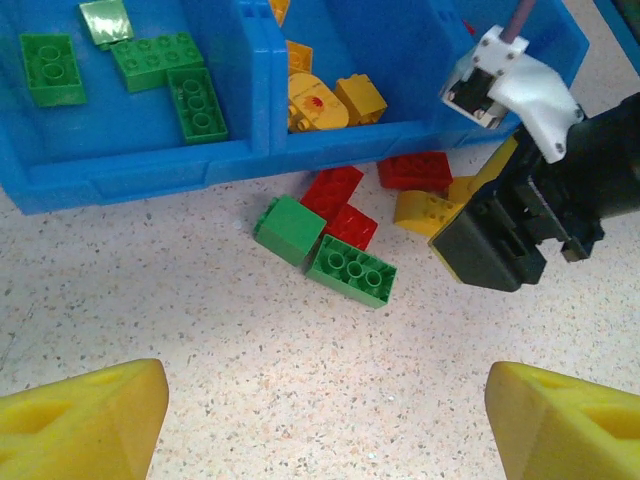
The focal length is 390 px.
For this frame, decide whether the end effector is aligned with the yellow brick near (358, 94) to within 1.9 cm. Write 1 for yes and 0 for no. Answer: 0
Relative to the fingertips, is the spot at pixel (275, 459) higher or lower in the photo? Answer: lower
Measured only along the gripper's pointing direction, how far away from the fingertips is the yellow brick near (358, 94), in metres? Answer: 0.296 m
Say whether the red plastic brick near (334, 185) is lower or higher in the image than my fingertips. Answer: higher
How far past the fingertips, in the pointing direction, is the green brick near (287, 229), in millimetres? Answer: 183 mm
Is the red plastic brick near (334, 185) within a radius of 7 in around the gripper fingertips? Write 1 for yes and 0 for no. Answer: 0
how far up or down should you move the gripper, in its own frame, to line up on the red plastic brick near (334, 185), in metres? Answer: 0.032 m down
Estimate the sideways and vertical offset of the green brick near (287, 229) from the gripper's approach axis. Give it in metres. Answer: 0.028 m to the left; 0.047 m down
